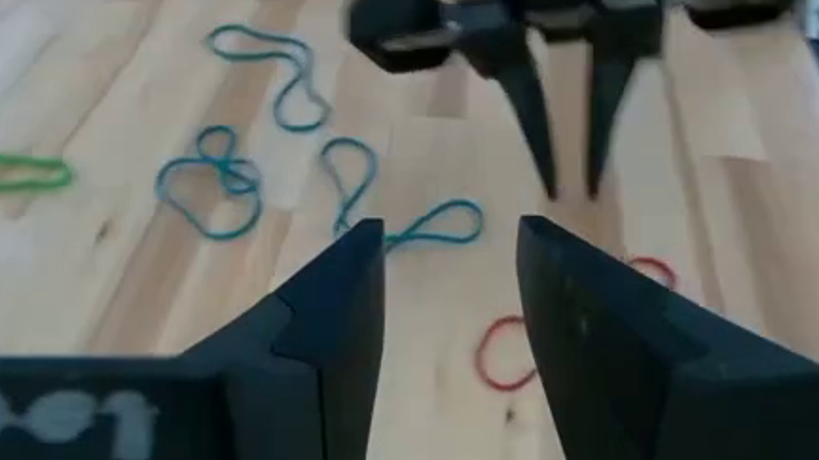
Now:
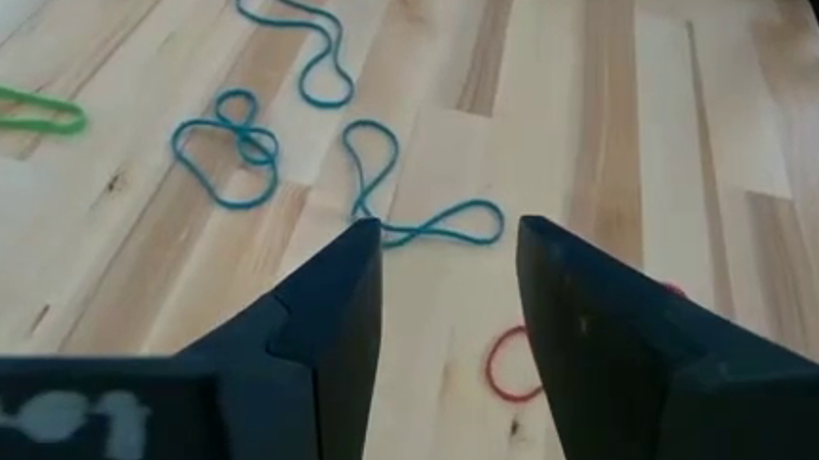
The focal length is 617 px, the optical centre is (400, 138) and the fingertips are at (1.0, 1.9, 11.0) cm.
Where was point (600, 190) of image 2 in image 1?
[575, 175]
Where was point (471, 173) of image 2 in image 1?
[447, 176]
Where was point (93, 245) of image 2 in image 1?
[91, 291]
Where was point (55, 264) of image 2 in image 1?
[57, 313]
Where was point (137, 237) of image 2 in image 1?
[131, 279]
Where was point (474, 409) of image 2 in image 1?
[468, 398]
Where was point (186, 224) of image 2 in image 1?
[177, 260]
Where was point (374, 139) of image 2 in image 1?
[351, 155]
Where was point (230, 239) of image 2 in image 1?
[220, 269]
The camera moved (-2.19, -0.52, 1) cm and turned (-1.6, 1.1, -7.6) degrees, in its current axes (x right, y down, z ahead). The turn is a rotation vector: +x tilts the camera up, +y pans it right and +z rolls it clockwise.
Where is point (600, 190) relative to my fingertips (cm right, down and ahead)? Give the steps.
In image 1: (575, 175)
Lens distortion: small
Without the rotation = (575, 175) rotated by (1.6, -1.1, 7.6) degrees = (557, 180)
Disparity in x = 557 − 600 = -43 px
Pixels from centre = 557 − 400 = 157 px
Depth = (focal length × move right − pixels from centre × move ahead) ÷ disparity = (617 × (-2.19) − 157 × 1) ÷ (-43) = (-1351.23 − 157) ÷ (-43) = -1508.23 ÷ (-43) = 35.1 cm
Right of the camera = (x − centre x) × depth ÷ focal length = (600 − 400) × 35.1 ÷ 617 = 11.4 cm
Down from the camera = (y − centre y) × depth ÷ focal length = (190 − 138) × 35.1 ÷ 617 = 3.0 cm
Offset = (right, down, depth) − fingertips = (11.4, 3.0, 35.1) − (1.0, 1.9, 11.0) = (10.4, 1.1, 24.1) cm
Between the fingers? no
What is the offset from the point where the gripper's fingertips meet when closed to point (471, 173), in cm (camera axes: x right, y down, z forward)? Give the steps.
In image 1: (447, 176)
Lens distortion: small
Without the rotation = (447, 176) rotated by (1.6, -1.1, 7.6) degrees = (431, 164)
Disparity in x = 431 − 471 = -40 px
Pixels from centre = 431 − 400 = 31 px
Depth = (focal length × move right − pixels from centre × move ahead) ÷ disparity = (617 × (-2.19) − 31 × 1) ÷ (-40) = (-1351.23 − 31) ÷ (-40) = -1382.23 ÷ (-40) = 34.6 cm
Right of the camera = (x − centre x) × depth ÷ focal length = (471 − 400) × 34.6 ÷ 617 = 4.0 cm
Down from the camera = (y − centre y) × depth ÷ focal length = (173 − 138) × 34.6 ÷ 617 = 2.0 cm
Offset = (right, down, depth) − fingertips = (4.0, 2.0, 34.6) − (1.0, 1.9, 11.0) = (3.0, 0.1, 23.6) cm
Between the fingers? no
